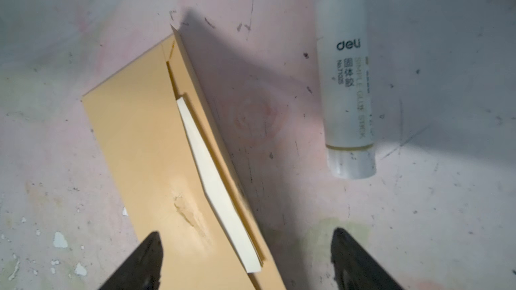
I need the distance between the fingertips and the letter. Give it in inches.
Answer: about 3.1 in
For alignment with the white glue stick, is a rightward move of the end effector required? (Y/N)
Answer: Y
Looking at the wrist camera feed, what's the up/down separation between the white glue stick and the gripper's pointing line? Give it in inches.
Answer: up: 1.8 in
